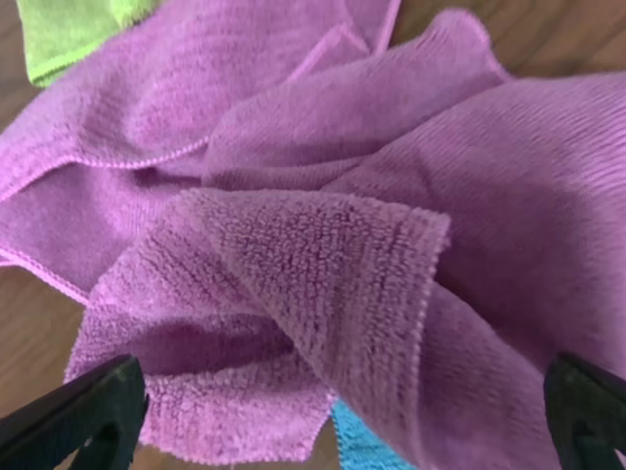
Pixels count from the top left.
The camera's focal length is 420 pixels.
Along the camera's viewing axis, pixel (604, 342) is 4.3 inches out.
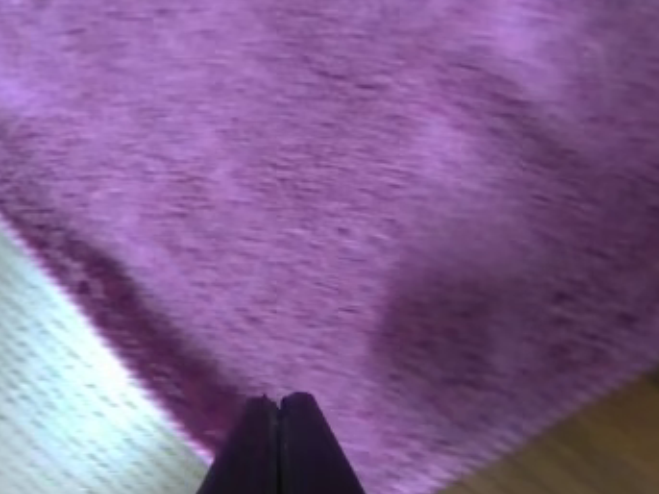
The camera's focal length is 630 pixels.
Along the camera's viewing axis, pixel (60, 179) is 5.1 inches out.
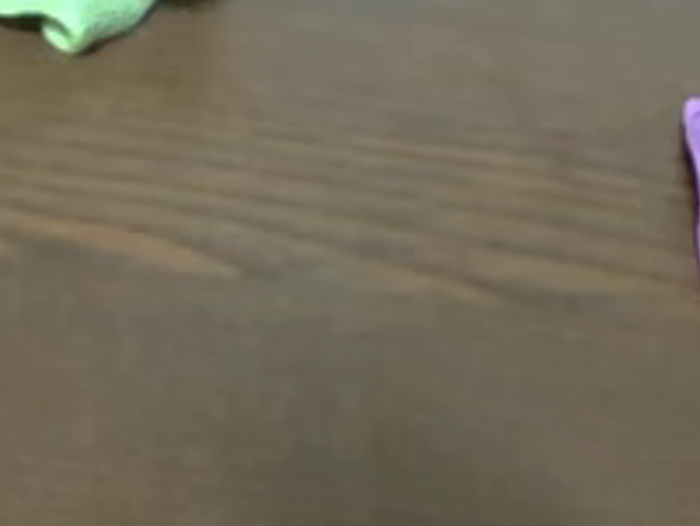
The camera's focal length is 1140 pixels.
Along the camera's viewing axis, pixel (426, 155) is 14.5 inches out.
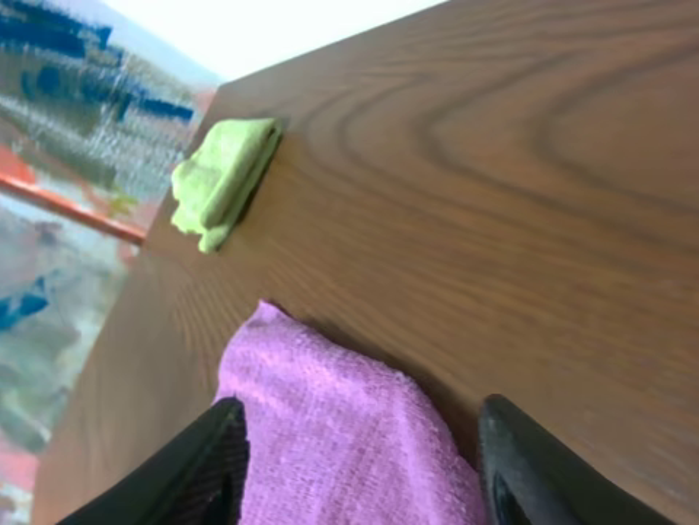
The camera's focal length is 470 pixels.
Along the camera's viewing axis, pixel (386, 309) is 10.0 inches out.
